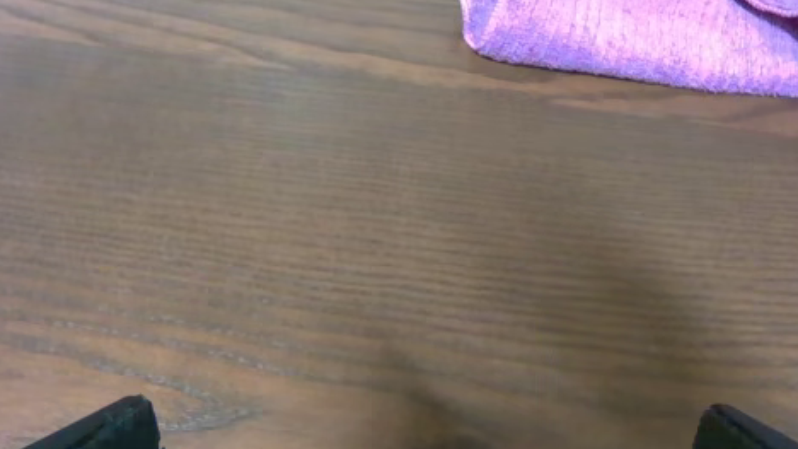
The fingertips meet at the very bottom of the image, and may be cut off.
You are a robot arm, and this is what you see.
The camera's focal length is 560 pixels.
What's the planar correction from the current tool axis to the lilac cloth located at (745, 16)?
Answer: right 7.3 inches, up 2.3 inches
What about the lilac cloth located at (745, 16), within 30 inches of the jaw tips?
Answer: yes
